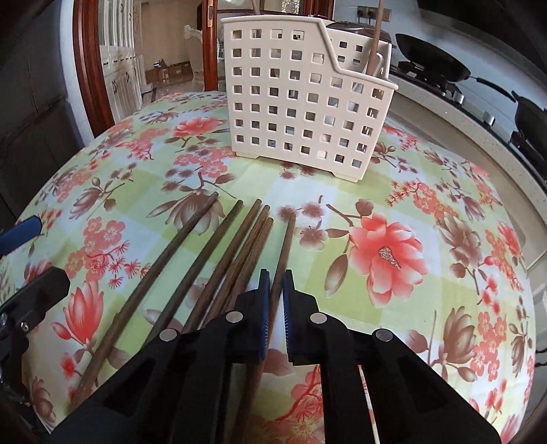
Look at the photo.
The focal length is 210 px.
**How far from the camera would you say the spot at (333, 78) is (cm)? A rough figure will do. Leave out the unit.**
13

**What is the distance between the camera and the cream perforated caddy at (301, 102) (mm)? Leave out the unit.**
154

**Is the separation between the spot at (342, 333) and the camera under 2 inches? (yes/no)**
no

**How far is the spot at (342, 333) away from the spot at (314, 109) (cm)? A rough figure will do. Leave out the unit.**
16

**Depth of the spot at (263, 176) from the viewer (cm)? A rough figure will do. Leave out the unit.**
20

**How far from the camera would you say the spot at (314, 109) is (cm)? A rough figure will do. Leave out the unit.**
15

